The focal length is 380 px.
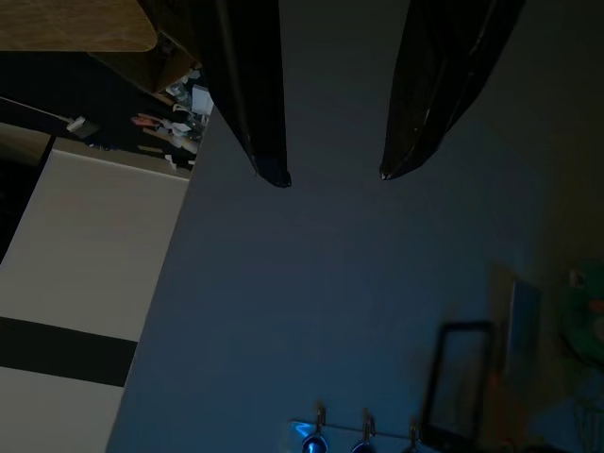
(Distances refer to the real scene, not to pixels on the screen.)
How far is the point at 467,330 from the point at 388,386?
0.355ft

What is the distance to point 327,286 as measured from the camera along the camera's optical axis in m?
0.39

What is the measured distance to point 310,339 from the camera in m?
0.38

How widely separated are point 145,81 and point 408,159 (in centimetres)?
137.4

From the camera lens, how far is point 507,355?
0.41 m

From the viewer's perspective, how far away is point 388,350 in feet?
1.27

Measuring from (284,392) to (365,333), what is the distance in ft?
0.33

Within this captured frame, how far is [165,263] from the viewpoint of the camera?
364mm

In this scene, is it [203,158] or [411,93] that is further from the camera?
[203,158]

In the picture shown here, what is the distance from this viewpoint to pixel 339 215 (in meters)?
0.41

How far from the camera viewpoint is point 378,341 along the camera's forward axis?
0.39 meters

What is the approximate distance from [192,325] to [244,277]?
0.07 m

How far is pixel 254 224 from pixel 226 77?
0.32 metres

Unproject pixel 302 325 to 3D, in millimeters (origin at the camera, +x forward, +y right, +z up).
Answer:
(377, -1, -93)

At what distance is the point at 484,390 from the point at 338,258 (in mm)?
207

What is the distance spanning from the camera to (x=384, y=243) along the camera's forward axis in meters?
0.41

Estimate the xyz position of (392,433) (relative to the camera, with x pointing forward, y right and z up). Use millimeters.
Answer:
(368, 87, -198)

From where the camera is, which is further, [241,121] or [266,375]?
[266,375]

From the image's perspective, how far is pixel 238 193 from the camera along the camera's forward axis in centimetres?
39.4

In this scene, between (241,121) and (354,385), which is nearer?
(241,121)

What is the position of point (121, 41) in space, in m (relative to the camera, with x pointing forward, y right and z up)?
(0.309, -0.149, 0.156)
